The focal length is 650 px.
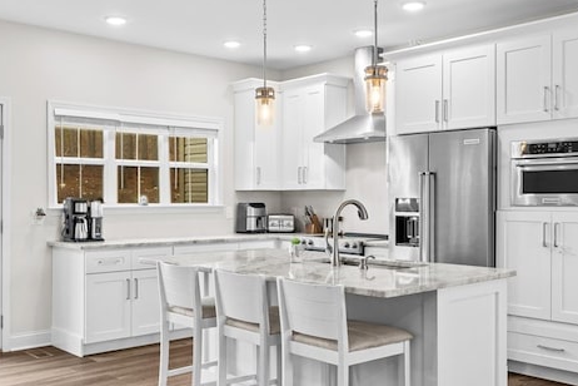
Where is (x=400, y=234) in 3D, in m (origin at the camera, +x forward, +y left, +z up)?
(5.30, -0.91, -0.34)

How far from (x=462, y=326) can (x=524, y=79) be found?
2256 mm

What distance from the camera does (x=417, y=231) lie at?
516 cm

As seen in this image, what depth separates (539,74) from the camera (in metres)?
4.56

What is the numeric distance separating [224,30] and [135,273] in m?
2.23

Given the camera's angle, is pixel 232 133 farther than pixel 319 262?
Yes

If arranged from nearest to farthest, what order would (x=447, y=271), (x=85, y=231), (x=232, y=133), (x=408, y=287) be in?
(x=408, y=287) < (x=447, y=271) < (x=85, y=231) < (x=232, y=133)

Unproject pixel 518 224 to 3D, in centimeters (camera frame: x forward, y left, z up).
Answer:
(467, -163, -23)

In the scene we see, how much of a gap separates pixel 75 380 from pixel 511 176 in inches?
134

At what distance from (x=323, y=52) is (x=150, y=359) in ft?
11.2

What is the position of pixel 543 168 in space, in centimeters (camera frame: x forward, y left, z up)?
(453, -175, 17)

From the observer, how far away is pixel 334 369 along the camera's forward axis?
333 centimetres

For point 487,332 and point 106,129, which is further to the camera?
point 106,129

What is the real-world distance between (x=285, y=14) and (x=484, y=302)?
296 centimetres

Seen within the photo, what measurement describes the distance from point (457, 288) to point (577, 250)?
1.75m

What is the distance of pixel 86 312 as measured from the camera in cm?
510

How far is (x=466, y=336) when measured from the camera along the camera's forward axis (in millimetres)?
3112

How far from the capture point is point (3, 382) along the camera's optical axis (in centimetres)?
434

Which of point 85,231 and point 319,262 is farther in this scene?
point 85,231

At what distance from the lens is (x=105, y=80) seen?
231 inches

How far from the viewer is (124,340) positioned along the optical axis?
5404 mm

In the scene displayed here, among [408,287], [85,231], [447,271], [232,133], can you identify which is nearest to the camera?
[408,287]

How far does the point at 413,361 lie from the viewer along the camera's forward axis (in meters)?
3.07
